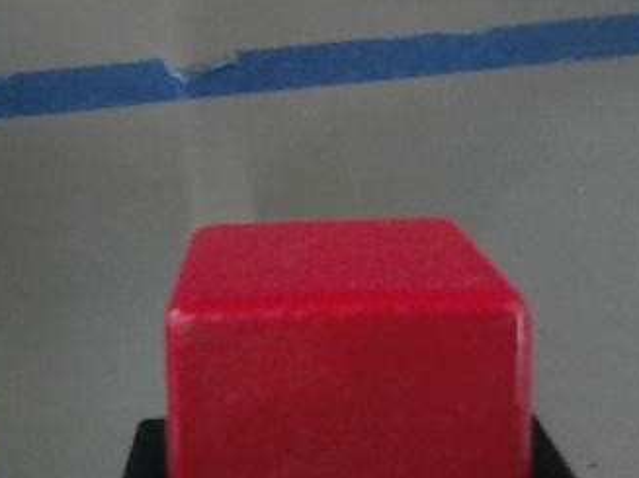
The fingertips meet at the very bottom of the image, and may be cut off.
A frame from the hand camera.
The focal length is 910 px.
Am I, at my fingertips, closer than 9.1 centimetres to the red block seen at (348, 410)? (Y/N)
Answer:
Y
